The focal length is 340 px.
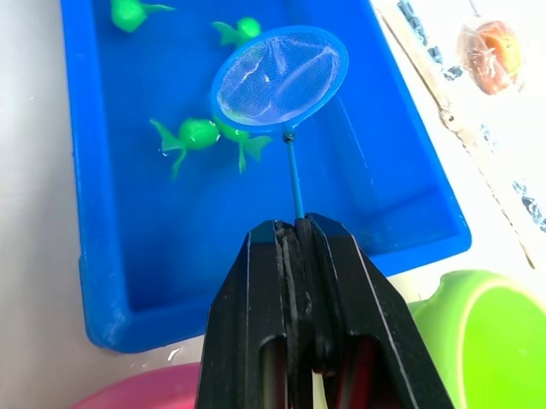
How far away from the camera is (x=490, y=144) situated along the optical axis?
0.41 metres

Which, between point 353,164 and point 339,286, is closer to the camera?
point 339,286

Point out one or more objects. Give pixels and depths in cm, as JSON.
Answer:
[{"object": "fish", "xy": [192, 136], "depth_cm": 18.7}]

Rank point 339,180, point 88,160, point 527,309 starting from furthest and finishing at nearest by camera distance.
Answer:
point 339,180 > point 527,309 > point 88,160

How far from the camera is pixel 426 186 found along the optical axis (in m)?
0.20

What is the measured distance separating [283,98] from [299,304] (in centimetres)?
14.1

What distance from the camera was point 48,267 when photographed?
157mm

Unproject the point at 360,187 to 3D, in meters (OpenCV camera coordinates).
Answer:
(0.062, -0.010, 0.239)

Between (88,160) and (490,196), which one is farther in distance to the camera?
(490,196)

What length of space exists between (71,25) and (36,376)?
0.480 feet

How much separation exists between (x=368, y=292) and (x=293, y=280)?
0.049 ft

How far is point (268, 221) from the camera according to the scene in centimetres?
8.6

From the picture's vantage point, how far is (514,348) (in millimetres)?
173

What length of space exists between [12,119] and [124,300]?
0.447ft

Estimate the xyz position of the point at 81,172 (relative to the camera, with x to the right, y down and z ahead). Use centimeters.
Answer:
(-6.6, -1.0, 11.4)

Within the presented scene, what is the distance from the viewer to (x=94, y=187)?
114 mm

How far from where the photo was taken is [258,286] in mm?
63

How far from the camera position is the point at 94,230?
0.357 ft
